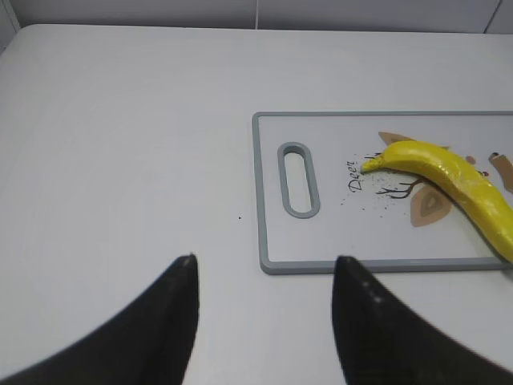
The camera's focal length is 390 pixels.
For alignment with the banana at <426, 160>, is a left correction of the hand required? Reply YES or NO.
NO
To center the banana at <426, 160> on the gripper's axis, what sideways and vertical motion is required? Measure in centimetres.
17.9 centimetres right / 5.7 centimetres down
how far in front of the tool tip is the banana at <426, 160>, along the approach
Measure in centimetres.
31.0 centimetres
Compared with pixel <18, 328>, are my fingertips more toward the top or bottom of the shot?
top
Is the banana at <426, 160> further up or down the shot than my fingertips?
up
